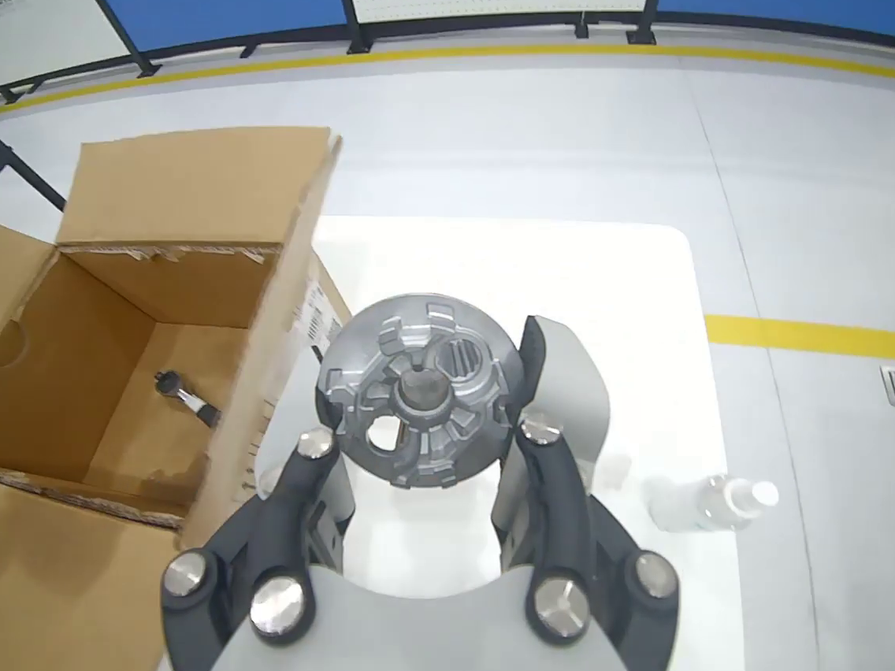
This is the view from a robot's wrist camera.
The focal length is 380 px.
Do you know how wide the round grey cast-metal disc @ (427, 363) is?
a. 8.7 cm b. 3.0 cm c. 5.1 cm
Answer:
c.
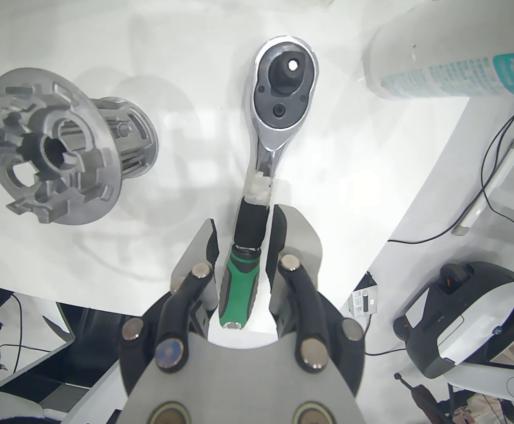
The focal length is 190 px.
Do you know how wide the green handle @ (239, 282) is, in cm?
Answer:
2.7 cm
